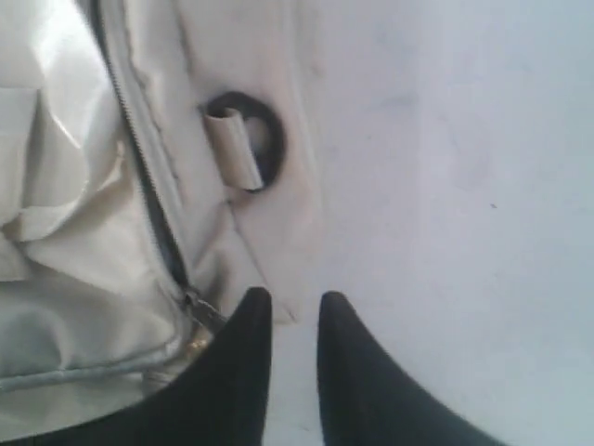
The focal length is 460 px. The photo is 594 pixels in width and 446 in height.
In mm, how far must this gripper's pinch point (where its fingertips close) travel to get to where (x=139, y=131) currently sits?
101

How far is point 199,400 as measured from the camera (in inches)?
2.73

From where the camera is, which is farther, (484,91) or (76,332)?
(484,91)

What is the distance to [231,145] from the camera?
0.636 feet

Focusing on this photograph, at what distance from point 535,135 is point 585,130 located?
34 mm

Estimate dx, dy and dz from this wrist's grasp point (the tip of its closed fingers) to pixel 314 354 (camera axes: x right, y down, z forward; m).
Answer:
(0.013, 0.072, 0.198)

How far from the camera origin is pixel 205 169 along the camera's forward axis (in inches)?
7.72

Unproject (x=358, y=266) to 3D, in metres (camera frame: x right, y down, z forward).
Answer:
(0.044, 0.043, 0.321)

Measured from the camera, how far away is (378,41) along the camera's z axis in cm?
32.5

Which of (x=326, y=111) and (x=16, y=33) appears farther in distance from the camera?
(x=326, y=111)

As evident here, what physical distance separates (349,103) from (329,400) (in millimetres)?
258

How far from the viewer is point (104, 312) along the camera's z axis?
0.220 meters

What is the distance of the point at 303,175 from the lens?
247 mm

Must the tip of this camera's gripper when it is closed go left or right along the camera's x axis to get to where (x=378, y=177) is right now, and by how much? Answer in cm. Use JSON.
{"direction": "right", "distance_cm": 5.9}

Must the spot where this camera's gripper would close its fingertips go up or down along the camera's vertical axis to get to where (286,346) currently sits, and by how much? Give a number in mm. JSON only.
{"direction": "down", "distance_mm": 67}

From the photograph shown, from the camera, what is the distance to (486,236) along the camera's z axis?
0.320 meters

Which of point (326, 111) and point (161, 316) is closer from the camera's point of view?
point (161, 316)

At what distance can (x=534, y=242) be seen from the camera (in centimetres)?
31.9

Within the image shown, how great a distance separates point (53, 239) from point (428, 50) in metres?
0.265

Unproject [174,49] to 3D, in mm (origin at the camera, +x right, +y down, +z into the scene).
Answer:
(-49, -62, 186)

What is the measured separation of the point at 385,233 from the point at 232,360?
250mm

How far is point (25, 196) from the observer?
229 millimetres

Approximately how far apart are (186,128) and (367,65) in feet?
0.598

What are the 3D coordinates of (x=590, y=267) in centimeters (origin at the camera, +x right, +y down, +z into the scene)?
(20.3, 4.3, 31.8)
